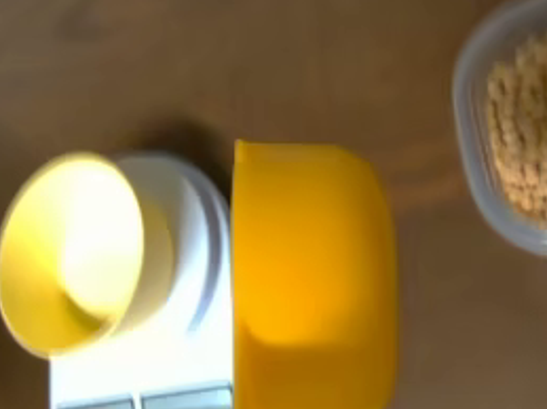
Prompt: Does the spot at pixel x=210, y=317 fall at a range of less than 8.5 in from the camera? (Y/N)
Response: N

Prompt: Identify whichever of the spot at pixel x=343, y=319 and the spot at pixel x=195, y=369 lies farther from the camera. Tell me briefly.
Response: It's the spot at pixel x=195, y=369.

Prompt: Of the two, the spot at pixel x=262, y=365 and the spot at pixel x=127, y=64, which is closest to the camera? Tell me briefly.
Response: Should be the spot at pixel x=262, y=365.

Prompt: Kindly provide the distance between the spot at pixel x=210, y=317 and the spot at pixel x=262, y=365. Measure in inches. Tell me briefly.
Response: 12.4 in or so.

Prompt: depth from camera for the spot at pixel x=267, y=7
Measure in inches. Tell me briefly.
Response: Approximately 19.0 in.

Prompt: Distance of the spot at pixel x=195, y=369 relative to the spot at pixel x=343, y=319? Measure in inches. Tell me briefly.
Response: Around 12.5 in.

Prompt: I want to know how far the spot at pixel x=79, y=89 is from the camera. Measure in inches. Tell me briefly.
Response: 21.8 in.

